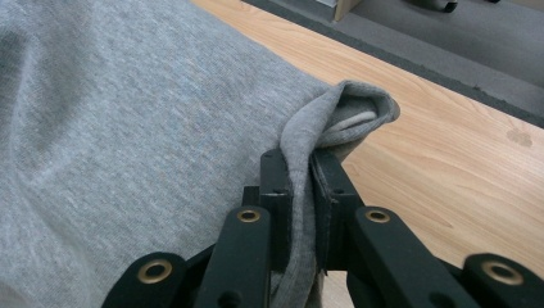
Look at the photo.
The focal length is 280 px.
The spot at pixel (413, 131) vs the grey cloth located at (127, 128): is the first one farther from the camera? yep
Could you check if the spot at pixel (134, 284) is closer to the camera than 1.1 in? nope
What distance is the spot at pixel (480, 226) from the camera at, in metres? 0.25 m, roughly.
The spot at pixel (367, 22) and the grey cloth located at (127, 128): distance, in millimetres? I get 1662 mm.
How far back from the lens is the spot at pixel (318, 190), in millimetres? That's 83 mm.
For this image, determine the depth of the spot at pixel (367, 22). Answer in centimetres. Somewhere near 150 cm.
